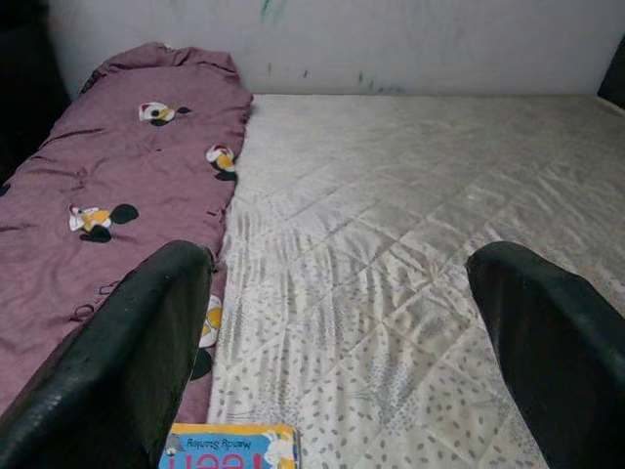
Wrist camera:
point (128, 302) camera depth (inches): 3
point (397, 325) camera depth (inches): 23
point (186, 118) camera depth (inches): 42
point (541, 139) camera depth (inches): 43
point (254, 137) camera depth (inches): 41
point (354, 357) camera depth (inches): 21
